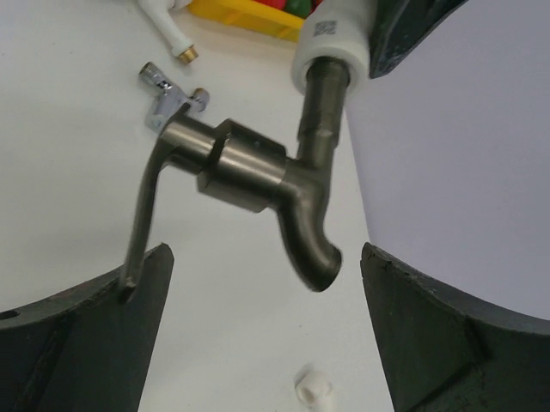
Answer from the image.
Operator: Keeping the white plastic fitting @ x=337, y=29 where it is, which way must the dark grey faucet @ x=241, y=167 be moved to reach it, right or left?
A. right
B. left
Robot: A
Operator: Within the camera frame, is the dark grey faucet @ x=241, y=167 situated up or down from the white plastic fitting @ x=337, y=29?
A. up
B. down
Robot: B
